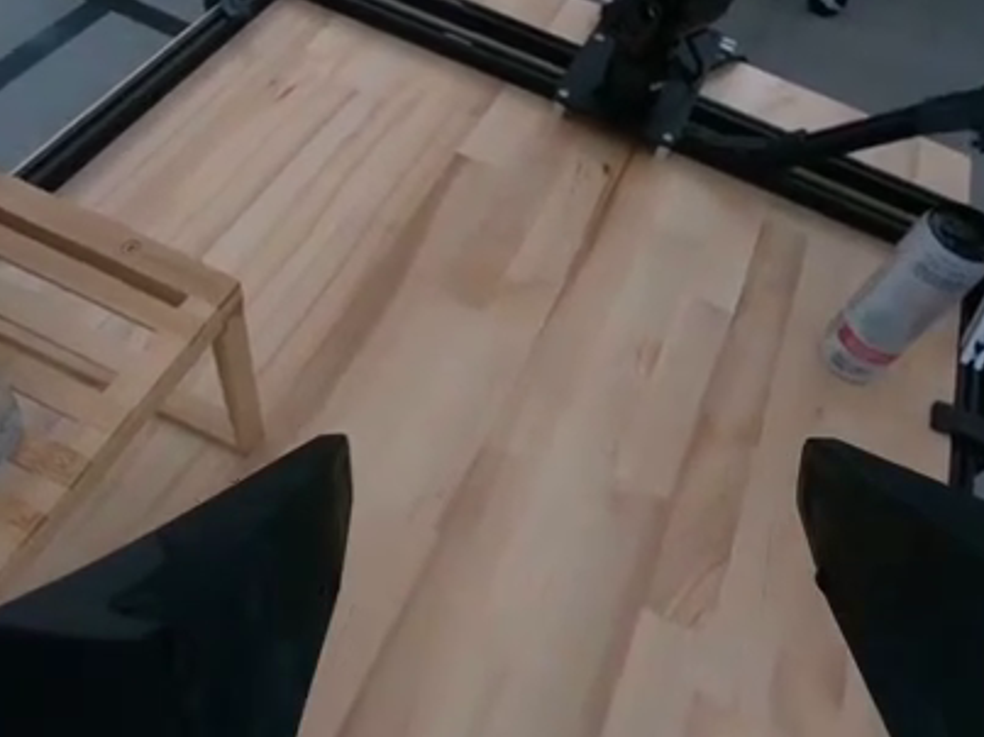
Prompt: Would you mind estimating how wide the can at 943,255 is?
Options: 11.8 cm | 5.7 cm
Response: 5.7 cm

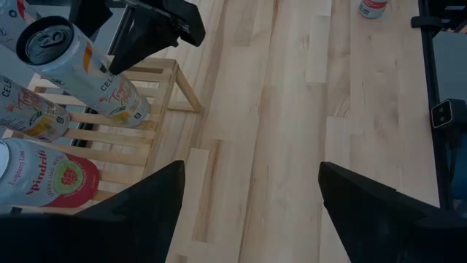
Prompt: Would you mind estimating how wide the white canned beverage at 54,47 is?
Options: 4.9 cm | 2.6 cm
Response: 4.9 cm

